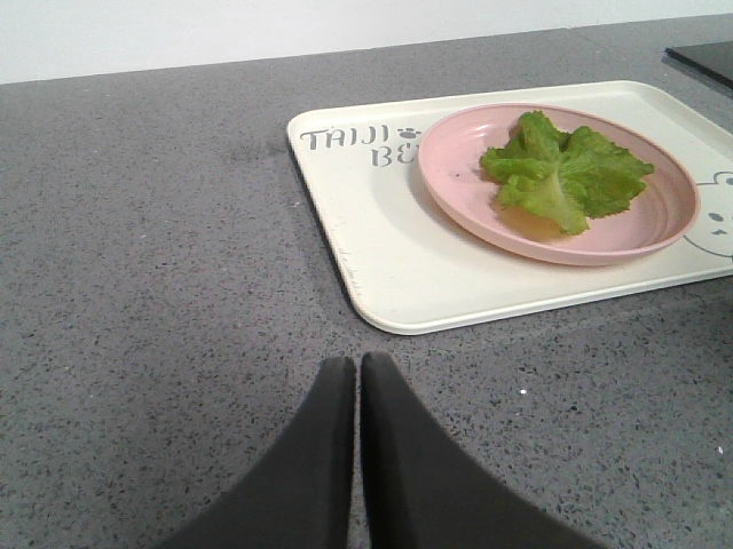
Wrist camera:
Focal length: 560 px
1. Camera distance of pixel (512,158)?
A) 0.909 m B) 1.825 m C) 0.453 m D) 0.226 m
C) 0.453 m
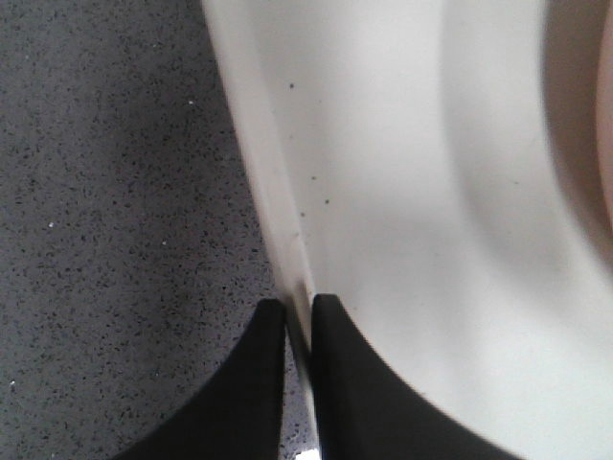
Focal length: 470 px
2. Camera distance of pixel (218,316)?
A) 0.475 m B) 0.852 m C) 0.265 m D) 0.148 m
C) 0.265 m
